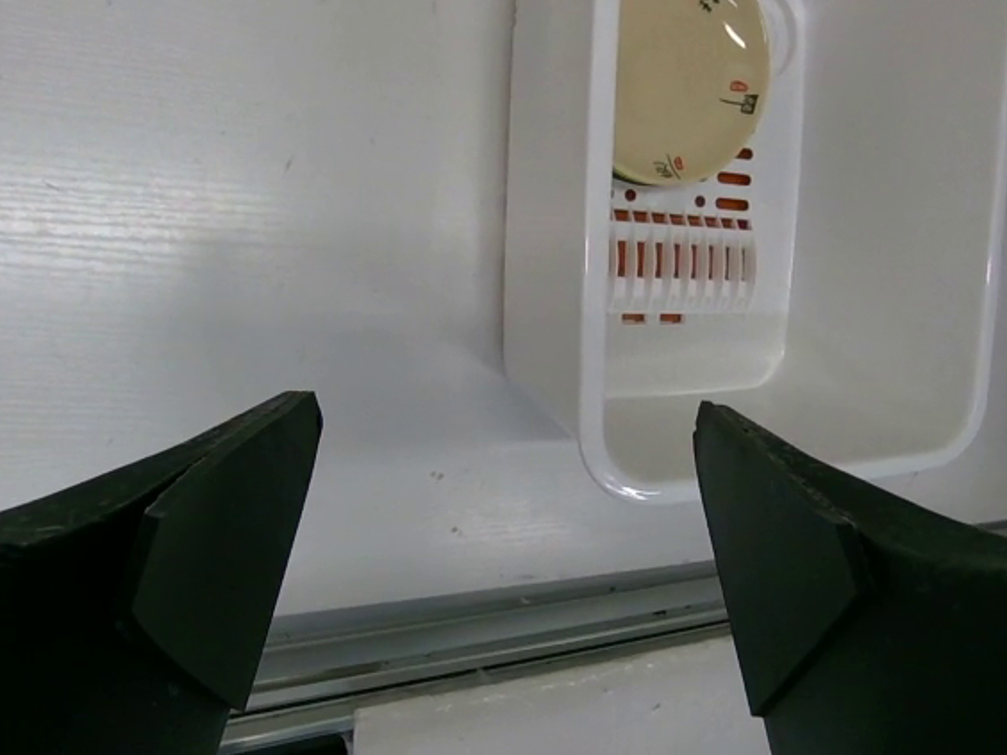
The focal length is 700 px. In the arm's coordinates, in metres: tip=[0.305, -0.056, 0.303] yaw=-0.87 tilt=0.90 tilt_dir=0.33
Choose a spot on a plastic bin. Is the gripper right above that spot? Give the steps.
Plastic bin: at (557, 168)
Where the gripper would land: (313, 332)
Error right in the picture ≈ 0.097 m
Error up in the picture ≈ 0.084 m
Picture right, in the arm's axes = (cos(yaw), sin(yaw)) = (cos(-0.87), sin(-0.87)) = (0.645, -0.764)
Picture up, in the arm's axes = (-sin(yaw), cos(yaw)) = (0.764, 0.645)
Move = error right × picture right + error up × picture up = 0.097 × (0.645, -0.764) + 0.084 × (0.764, 0.645) = (0.127, -0.020) m
Goal = tip + move = (0.305, -0.056) + (0.127, -0.020) = (0.432, -0.076) m
Length of the move = √(0.127² + (-0.020)²) = 0.129 m
Lined up (within 0.02 m)? 0.129 ≥ 0.02, so no
